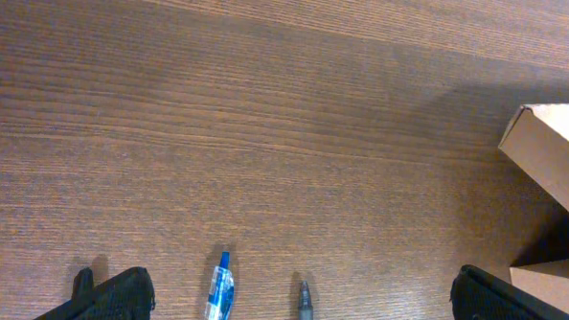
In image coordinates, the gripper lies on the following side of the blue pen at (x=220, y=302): right.
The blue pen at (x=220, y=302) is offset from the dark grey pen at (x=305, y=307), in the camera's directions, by 5.5 cm to the left, 0.9 cm up and 1.5 cm back.
